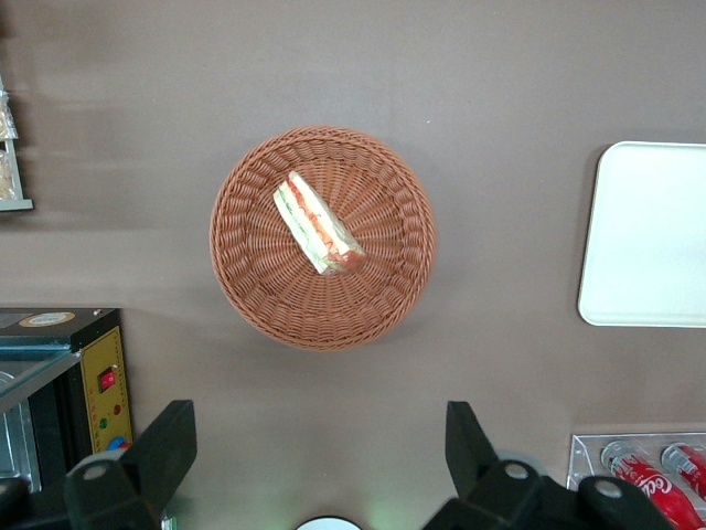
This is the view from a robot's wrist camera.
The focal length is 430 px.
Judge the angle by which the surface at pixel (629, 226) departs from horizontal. 0°.
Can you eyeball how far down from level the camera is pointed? 79°.
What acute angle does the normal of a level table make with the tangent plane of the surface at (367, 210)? 89°.
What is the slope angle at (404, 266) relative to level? 51°.
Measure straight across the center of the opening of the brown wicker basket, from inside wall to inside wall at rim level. 273 millimeters.
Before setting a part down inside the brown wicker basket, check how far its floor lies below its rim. 44 millimeters.
